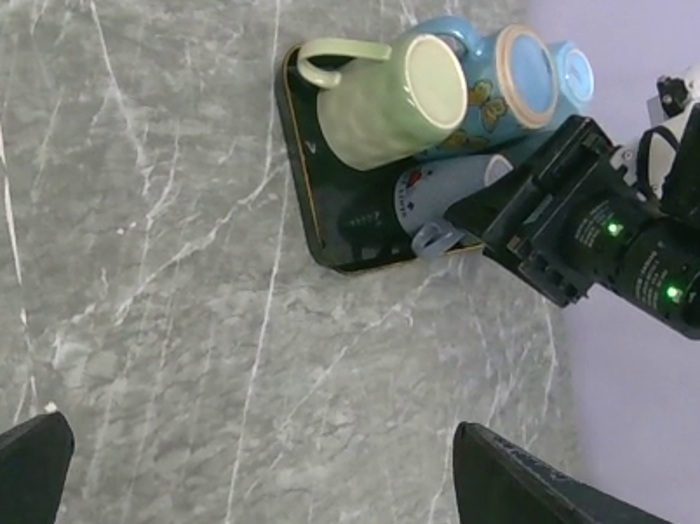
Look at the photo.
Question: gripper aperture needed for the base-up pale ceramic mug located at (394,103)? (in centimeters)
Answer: 11.3

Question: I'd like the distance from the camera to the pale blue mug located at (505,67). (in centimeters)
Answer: 52.3

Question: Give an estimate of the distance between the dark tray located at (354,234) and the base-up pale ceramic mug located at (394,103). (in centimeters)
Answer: 11.3

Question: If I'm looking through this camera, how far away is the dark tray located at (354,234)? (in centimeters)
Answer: 57.0

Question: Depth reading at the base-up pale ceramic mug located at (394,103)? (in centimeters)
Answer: 49.6

